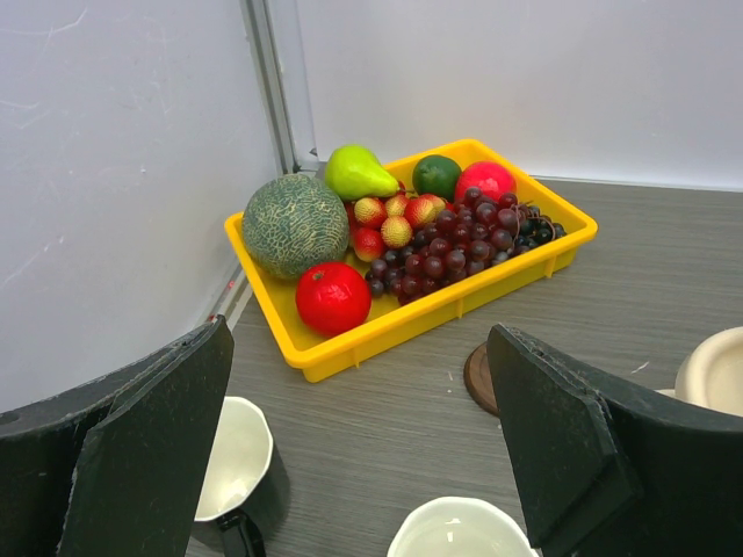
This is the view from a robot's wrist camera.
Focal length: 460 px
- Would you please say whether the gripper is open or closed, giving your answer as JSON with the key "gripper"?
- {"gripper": "open"}
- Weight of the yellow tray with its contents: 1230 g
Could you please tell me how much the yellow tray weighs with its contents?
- It weighs 1230 g.
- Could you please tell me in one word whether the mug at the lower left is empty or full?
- Empty
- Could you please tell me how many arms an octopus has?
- An octopus has eight arms.
- closest to fingertips? the pear at [358, 173] / the netted green melon at [296, 224]
Answer in JSON.
- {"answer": "netted green melon"}
- What's the camera's distance to the yellow bin at [441, 317] (m)? Answer in JSON.
- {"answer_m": 0.477}
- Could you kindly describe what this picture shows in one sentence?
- A gripper's two dark fingers reach over a grey wood-grain table holding a yellow tray of assorted fruit, with a mug and other pale dishes nearby.
- Looking at the image, is the yellow bin at [441, 317] situated on the gripper's left or right? Answer in JSON.
- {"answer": "right"}
